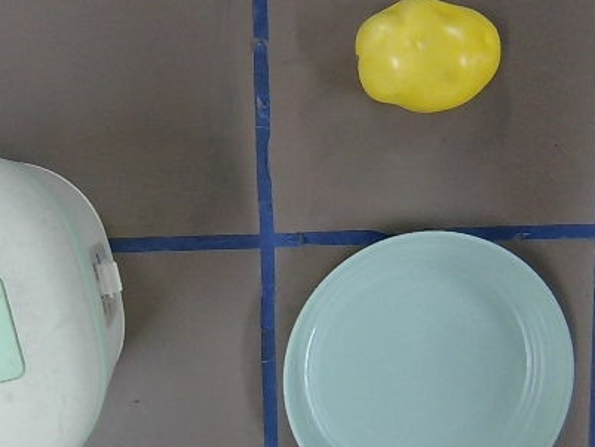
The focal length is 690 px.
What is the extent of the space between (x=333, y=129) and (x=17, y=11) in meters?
0.22

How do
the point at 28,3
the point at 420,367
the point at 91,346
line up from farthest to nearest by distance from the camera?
the point at 420,367, the point at 28,3, the point at 91,346

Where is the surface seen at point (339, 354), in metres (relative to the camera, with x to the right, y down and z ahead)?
(0.029, 0.090, 0.477)

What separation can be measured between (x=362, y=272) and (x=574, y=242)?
6.18 inches

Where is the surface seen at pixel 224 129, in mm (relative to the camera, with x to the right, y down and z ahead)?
(-49, -63, 469)

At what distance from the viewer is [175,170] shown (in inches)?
18.37

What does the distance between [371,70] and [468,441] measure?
26.8 cm

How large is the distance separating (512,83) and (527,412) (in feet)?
0.75

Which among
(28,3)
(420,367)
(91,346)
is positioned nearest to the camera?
(91,346)

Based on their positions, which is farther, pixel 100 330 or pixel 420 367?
pixel 420 367

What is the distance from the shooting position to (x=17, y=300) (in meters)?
0.28

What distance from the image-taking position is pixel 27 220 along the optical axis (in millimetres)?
283

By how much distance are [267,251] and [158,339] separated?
9.8 centimetres

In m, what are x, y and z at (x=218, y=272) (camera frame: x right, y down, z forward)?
(-0.054, 0.034, 0.475)

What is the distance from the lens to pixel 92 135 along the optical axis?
45.8 centimetres

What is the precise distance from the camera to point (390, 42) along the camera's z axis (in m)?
0.43

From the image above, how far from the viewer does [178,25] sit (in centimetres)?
46.2

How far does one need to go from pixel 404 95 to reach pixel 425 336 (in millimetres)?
166

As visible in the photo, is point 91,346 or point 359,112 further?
point 359,112

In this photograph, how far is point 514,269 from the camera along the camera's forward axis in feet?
1.58

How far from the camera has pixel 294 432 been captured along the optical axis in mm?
462

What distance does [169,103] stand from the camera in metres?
0.46

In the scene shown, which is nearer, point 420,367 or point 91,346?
point 91,346
